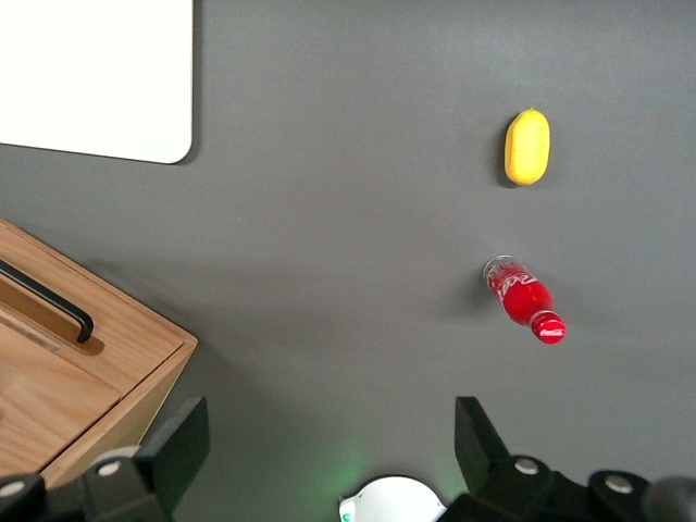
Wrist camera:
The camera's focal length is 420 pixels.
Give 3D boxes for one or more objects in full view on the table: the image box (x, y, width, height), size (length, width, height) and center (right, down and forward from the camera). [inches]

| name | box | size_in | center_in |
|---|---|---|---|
| red Coca-Cola bottle | [484, 254, 82, 90] | [1.8, 1.4, 7.4] | [7.5, 1.3, 18.8] |

